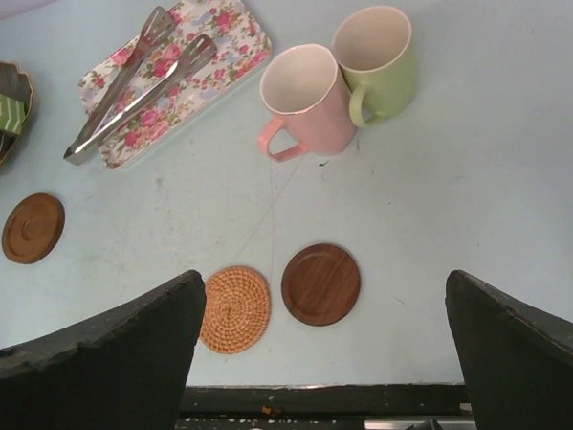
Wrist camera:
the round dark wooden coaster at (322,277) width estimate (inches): 3.5
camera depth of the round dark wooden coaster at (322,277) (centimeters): 45.1
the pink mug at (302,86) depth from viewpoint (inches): 17.4
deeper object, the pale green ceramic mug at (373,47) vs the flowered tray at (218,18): flowered tray
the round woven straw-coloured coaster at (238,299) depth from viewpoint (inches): 18.7
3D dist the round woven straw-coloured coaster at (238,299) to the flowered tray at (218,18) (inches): 17.3
